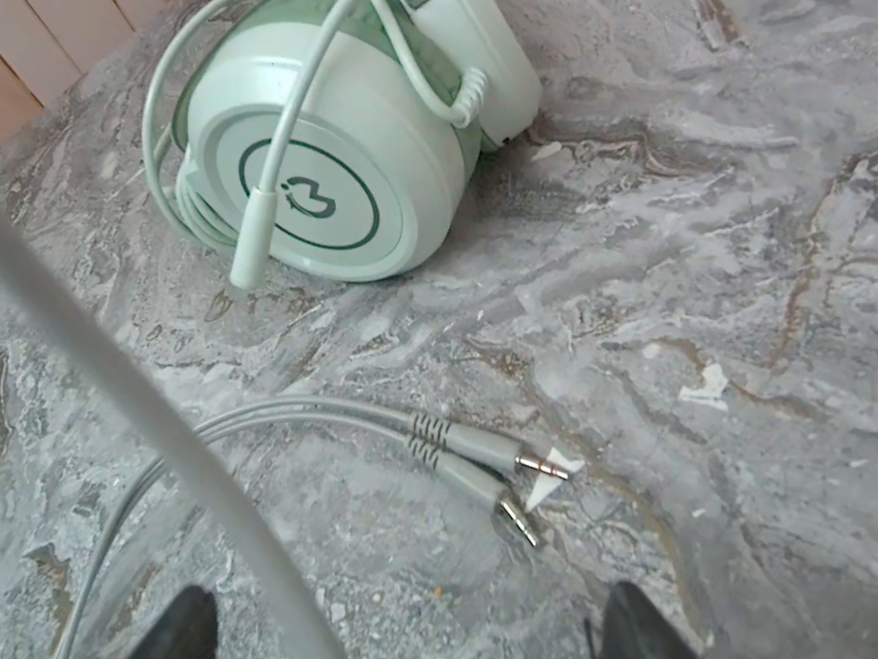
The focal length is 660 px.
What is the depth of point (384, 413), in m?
0.219
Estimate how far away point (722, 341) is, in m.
0.190
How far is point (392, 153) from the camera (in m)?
0.203
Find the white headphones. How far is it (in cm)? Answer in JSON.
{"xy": [367, 76], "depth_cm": 19.8}
